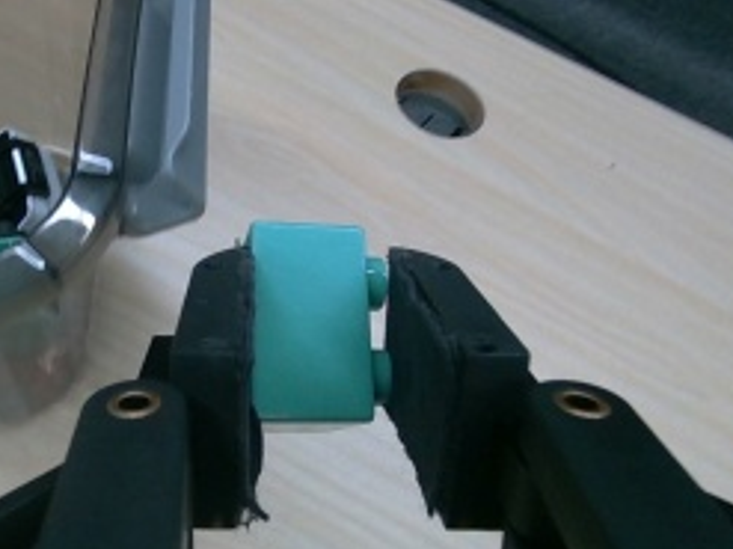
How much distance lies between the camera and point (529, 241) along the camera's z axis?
0.323m

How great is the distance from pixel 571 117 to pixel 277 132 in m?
0.170

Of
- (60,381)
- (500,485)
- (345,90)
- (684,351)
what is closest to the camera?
(500,485)

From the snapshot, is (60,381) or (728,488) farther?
(728,488)

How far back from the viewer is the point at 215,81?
0.319 m

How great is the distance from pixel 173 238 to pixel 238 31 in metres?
0.139

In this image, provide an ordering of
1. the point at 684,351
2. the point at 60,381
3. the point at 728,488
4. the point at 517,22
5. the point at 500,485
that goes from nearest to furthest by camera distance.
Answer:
the point at 500,485
the point at 60,381
the point at 728,488
the point at 684,351
the point at 517,22

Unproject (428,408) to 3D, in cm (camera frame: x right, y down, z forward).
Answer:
(0.7, 1.7, 8.3)

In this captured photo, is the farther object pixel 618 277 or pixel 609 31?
pixel 609 31

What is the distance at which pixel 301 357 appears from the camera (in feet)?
0.318

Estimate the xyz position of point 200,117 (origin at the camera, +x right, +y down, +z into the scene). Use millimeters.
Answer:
(-38, -36, 142)

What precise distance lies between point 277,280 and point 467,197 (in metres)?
0.235

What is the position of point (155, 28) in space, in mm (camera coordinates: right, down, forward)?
(-52, -61, 151)

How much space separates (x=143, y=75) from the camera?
14.2 cm

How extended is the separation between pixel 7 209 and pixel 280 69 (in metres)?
0.179

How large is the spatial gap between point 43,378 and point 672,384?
25.9 cm

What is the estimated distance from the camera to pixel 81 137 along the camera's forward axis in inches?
5.05

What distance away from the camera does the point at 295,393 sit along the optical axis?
0.312ft

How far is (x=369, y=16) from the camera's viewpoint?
37.7cm

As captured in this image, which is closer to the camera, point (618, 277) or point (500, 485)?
point (500, 485)

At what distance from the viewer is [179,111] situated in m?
0.136

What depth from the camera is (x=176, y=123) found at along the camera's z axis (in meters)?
0.135

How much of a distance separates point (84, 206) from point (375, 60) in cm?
26.8
